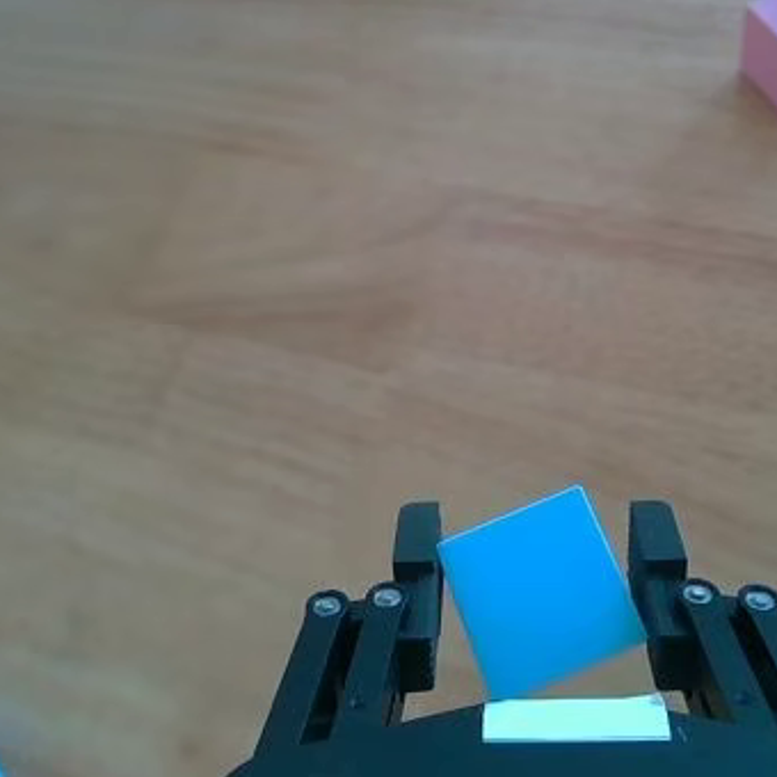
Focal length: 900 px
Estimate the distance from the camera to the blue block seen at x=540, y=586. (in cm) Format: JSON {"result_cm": 15.9}
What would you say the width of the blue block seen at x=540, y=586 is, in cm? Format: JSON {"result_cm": 2.9}
